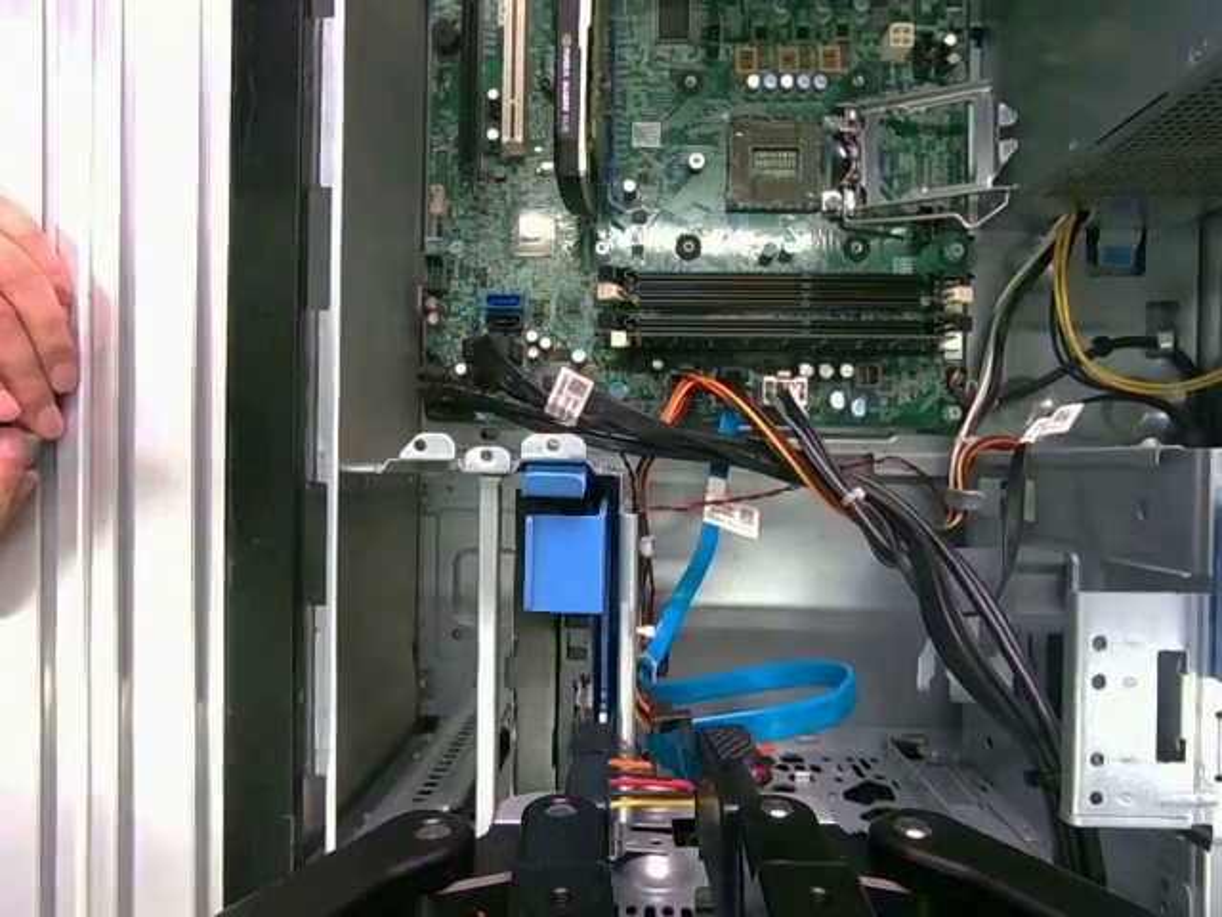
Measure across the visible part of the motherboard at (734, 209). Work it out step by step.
Physical size ~ 23.5 cm
Opposite edges: (427, 202), (965, 216)
Apparent size = sqrt((965 - 427)**2 + (216 - 202)**2) = 538 px
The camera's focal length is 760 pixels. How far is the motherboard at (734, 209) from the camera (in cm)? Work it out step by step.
Depth = focal length * physical size / apparent size = 760 * 23.5 / 538 = 33.2 cm
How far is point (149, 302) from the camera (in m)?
0.374
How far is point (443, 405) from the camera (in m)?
0.339
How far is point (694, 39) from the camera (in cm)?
34.3
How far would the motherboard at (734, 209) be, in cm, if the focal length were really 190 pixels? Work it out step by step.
Depth = focal length * physical size / apparent size = 190 * 23.5 / 538 = 8.3 cm
